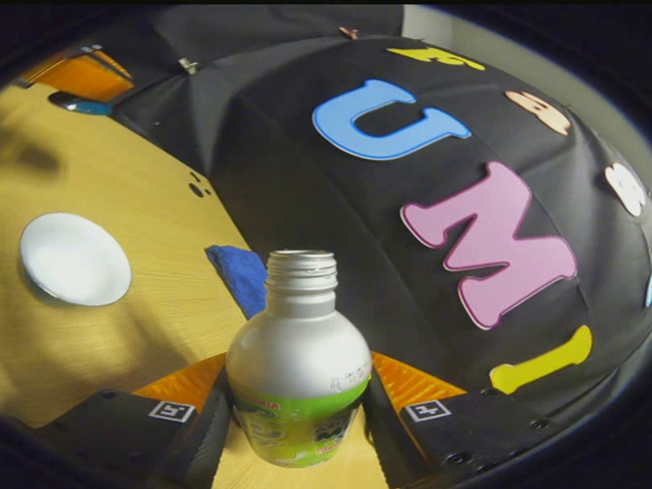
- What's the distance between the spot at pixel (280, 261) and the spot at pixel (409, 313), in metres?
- roughly 0.456 meters
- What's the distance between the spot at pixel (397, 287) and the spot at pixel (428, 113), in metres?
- roughly 0.430 meters
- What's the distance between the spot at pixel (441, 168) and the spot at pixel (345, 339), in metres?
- roughly 0.482 meters
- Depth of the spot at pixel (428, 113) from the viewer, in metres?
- 0.463 meters.
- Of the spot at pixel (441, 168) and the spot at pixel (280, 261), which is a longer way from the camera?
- That would be the spot at pixel (441, 168).
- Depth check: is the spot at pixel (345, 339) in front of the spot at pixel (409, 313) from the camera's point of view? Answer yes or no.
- yes
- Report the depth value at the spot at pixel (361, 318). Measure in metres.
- The depth is 0.520 meters.
